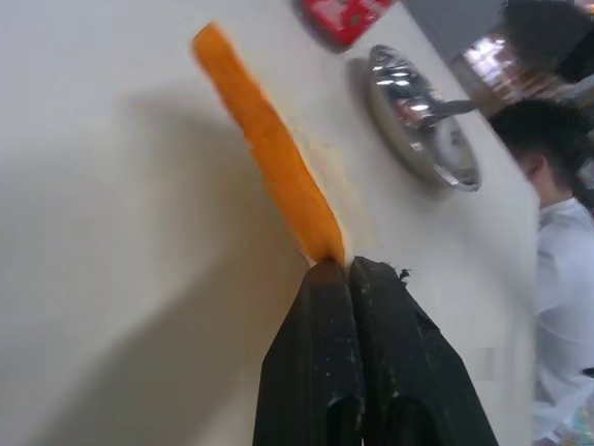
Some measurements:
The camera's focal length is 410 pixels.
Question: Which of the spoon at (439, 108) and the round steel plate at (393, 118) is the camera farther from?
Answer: That would be the spoon.

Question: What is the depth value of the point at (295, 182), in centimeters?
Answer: About 11.0 centimeters.

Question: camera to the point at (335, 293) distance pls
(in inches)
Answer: Depth: 2.9 inches.

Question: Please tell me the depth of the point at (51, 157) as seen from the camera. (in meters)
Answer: It's about 0.122 meters away.

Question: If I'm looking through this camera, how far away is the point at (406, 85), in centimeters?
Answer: Its depth is about 35.9 centimeters.

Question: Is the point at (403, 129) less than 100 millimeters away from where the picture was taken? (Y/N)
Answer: N

